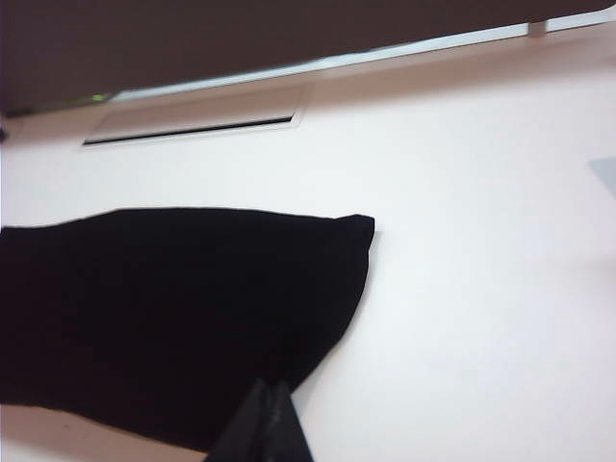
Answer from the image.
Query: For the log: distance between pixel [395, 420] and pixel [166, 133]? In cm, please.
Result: 54.2 centimetres.
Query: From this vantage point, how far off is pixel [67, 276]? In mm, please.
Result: 446 millimetres.
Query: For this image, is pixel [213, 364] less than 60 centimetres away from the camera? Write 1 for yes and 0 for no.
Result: 1
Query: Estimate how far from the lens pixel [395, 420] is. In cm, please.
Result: 28.6 centimetres.
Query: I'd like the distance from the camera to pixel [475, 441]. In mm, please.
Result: 266 millimetres.
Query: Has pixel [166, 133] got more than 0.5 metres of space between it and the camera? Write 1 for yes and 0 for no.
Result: 1
